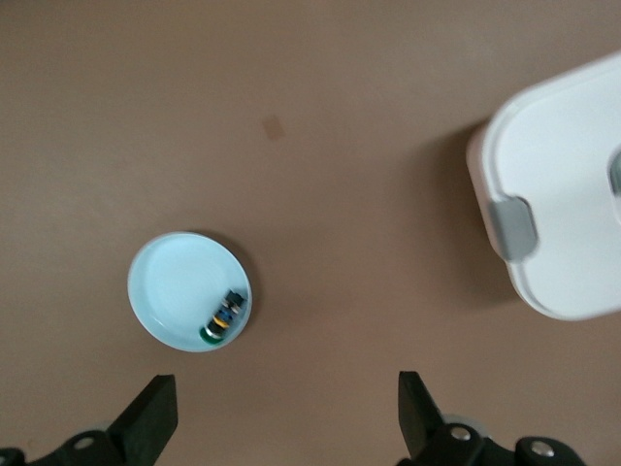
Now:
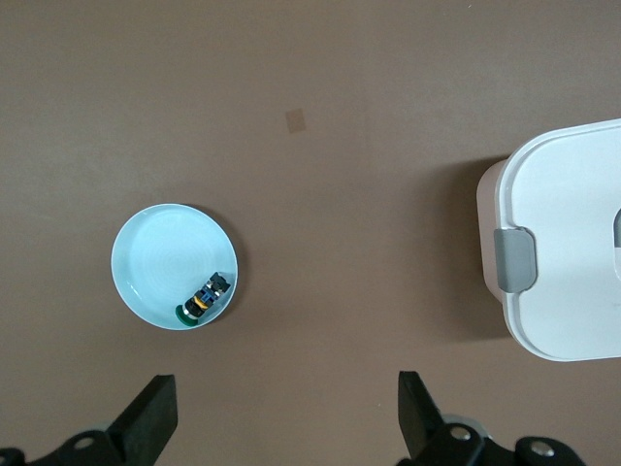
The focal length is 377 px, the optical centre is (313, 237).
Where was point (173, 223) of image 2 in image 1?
[178, 251]
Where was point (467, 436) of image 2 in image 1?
on the gripper
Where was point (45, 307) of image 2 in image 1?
[80, 352]
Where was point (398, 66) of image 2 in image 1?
[363, 51]
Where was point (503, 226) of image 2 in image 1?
[495, 198]
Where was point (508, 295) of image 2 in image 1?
[513, 265]
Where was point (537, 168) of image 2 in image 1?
[517, 134]
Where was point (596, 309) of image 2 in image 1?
[604, 261]
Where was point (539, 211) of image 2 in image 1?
[527, 176]
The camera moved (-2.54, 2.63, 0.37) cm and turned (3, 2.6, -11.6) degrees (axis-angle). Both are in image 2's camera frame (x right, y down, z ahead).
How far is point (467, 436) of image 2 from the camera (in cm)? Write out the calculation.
In image 1: it moves with the camera, so can't triangulate
Depth by eye ≈ 10.0 cm
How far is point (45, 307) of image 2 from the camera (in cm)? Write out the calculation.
In image 1: (80, 352)
Lens distortion: small
Without the rotation = (80, 352) rotated by (-3, -2.6, 11.6) degrees = (31, 324)
Shift in y = 324 − 307 = 17 px
Pixels from centre = 324 − 237 = 87 px
Depth = (focal length × move down − pixels from centre × move ahead) / shift = (377 × 2.63 − 87 × 0.37) / 17 = (991.51 − 32.19) / 17 = 959.32 / 17 = 56.4 cm
